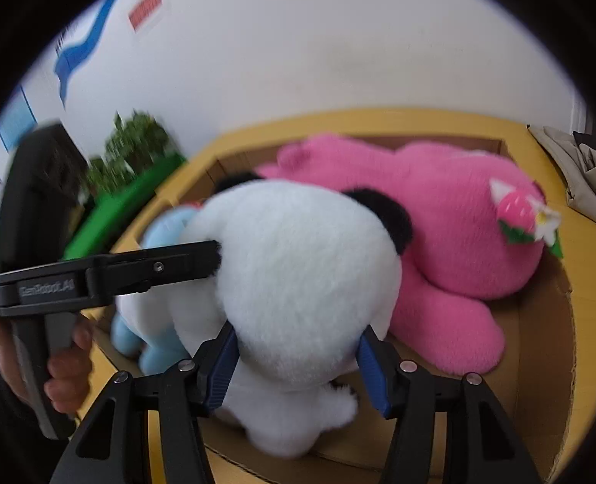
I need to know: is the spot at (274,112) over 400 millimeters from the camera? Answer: yes
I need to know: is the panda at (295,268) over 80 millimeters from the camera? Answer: yes
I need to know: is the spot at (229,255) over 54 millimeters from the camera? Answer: yes
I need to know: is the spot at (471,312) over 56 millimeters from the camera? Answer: yes
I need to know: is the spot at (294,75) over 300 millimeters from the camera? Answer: yes
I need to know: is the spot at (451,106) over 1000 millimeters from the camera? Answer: no
